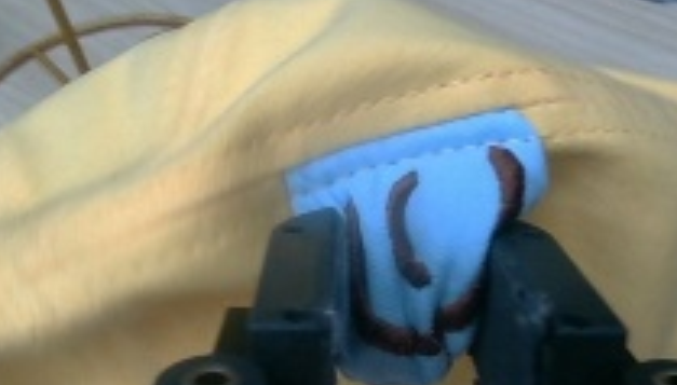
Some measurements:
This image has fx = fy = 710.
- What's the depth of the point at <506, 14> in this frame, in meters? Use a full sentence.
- From the viewpoint of this photo, the point at <506, 14> is 0.382 meters away.
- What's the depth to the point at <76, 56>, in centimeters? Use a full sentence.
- The camera sees the point at <76, 56> at a depth of 32.3 centimeters.
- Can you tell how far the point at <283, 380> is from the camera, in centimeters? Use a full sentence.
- The camera is separated from the point at <283, 380> by 7.3 centimeters.
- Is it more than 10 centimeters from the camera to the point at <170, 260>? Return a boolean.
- true
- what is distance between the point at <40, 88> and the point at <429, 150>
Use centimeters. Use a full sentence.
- The distance separating the point at <40, 88> and the point at <429, 150> is roughly 32.1 centimeters.
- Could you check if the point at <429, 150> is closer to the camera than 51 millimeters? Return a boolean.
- false
